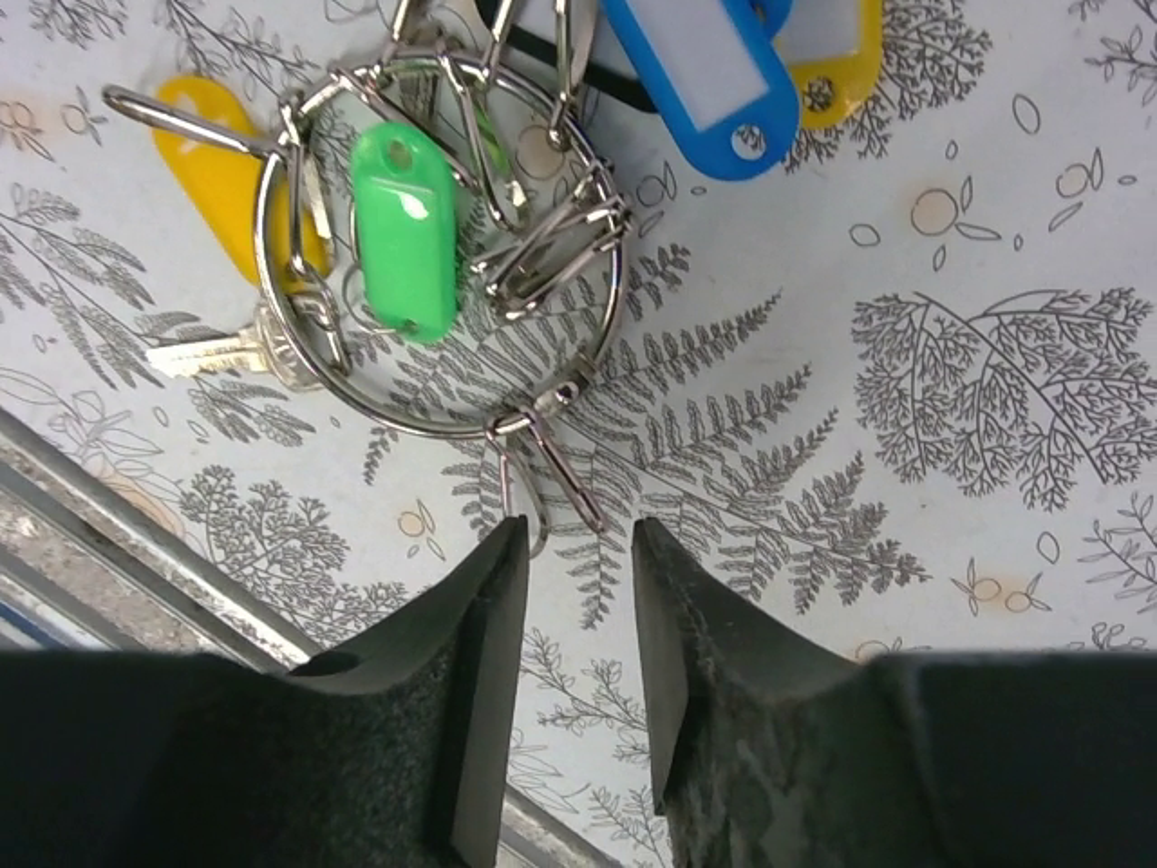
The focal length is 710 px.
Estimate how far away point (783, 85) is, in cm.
12.0
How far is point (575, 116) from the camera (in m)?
0.140
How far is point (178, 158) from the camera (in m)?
0.153
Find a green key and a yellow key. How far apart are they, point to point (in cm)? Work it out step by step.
Green key: at (404, 181), depth ≈ 13.8 cm
Yellow key: at (219, 179), depth ≈ 15.4 cm
Gap in the image plane ≈ 4.5 cm
Depth gap = 15.4 − 13.8 = 1.6 cm
Distance = √(gap in the image plane² + depth gap²) = √(4.5² + 1.6²) = 4.8 cm
